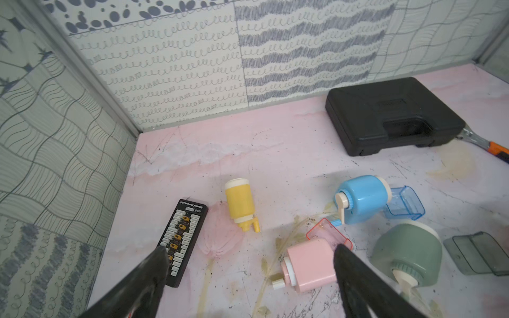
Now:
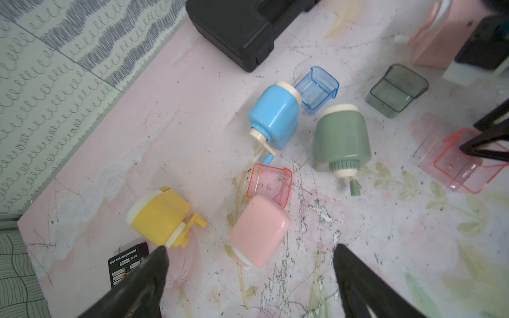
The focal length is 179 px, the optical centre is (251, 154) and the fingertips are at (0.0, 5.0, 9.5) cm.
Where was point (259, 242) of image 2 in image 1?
[310, 271]
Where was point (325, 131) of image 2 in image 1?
[403, 234]
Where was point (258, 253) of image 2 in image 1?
[306, 278]
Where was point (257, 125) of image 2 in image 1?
[348, 193]
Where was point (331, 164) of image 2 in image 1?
[395, 262]
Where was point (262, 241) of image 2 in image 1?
[312, 272]
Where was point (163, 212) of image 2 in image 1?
[247, 198]
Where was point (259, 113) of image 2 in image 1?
[354, 185]
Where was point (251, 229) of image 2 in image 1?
[310, 257]
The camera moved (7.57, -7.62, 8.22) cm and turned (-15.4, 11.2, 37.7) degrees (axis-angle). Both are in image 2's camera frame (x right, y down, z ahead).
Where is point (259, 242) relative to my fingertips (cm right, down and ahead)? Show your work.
In image 1: (310, 271)
Lens distortion: small
Without the rotation = (310, 271) rotated by (15.4, -11.2, -37.7) degrees = (307, 170)
Shift in y = 170 − 242 = -72 px
Pixels from centre = 170 − 154 = 16 px
Depth = (focal length × move down − pixels from centre × move ahead) / shift = (179 × (-7.62) − 16 × 8.22) / (-72) = (-1363.98 − 131.52) / (-72) = -1495.5 / (-72) = 20.8 cm
Right of the camera ≈ 1.0 cm
Down from the camera ≈ 9.6 cm
From the fingertips = (right, down, depth) − fingertips = (1.0, 9.6, 20.8) − (0.0, 5.0, 9.5) = (1.0, 4.6, 11.3) cm
Is that point where the fingertips would close? no
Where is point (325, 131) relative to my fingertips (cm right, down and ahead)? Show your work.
In image 1: (403, 234)
Lens distortion: small, but non-square pixels can throw off triangulation
Depth ≈ 21.4 cm
Right of the camera ≈ 8.9 cm
Down from the camera ≈ -2.6 cm
From the fingertips = (right, down, depth) − fingertips = (8.9, -2.6, 21.4) − (0.0, 5.0, 9.5) = (8.9, -7.6, 11.9) cm
Is that point where the fingertips would close? no
